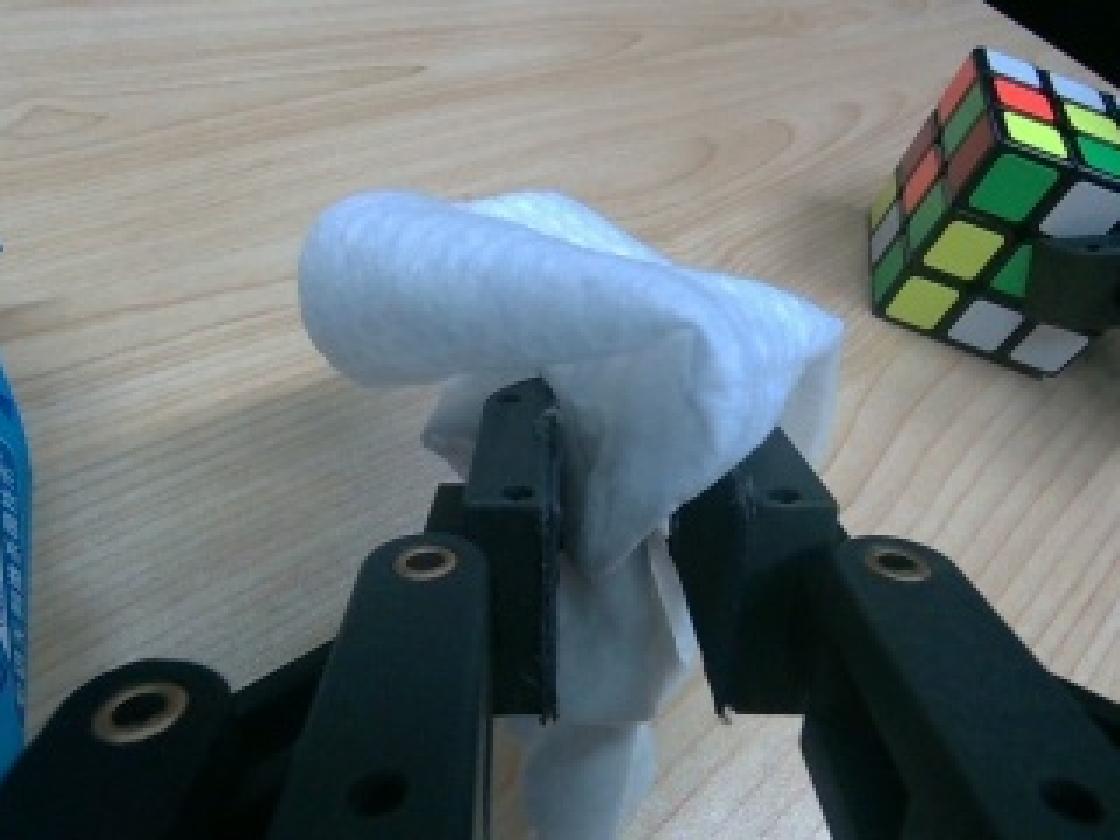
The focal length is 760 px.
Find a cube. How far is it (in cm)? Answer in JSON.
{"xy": [1034, 194], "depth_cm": 17.8}
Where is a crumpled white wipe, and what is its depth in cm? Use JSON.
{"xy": [558, 295], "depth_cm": 8.6}
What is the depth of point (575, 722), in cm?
9.3
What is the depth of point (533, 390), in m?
0.098
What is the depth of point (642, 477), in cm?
8.4
